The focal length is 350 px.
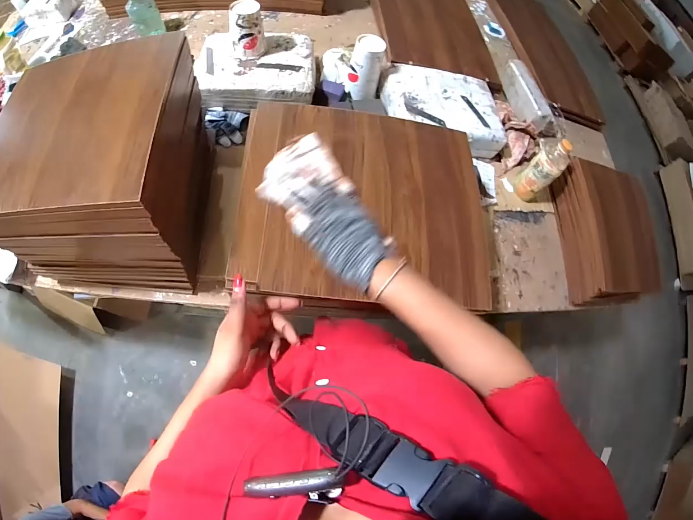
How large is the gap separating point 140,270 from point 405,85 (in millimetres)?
671

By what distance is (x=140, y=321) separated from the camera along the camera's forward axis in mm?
1275

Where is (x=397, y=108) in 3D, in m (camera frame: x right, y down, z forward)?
(0.127, -0.334, 0.718)

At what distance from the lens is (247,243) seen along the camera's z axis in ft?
1.447

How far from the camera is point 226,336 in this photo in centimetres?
36.7

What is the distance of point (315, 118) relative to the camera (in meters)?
0.528

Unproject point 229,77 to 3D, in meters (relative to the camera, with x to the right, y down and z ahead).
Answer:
(-0.236, -0.397, 0.640)

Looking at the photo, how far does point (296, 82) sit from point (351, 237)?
443 mm

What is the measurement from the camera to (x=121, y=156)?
314 mm

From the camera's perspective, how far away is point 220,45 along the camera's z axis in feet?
2.153

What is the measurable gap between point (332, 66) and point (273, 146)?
418 millimetres

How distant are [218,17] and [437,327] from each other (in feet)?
3.327

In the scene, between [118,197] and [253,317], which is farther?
[253,317]

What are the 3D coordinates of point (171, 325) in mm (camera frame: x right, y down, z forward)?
(-738, 290, 1323)

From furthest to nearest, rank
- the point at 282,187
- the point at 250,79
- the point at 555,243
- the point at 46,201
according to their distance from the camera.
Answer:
the point at 555,243
the point at 250,79
the point at 282,187
the point at 46,201

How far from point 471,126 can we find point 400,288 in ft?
1.705

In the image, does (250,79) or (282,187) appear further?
(250,79)

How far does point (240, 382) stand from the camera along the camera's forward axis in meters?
0.364

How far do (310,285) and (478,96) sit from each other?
0.665 meters

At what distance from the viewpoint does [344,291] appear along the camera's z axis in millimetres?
440

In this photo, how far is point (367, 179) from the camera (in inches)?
19.78

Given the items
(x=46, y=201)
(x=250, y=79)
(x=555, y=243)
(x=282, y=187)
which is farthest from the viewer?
(x=555, y=243)

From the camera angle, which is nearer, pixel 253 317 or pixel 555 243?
pixel 253 317
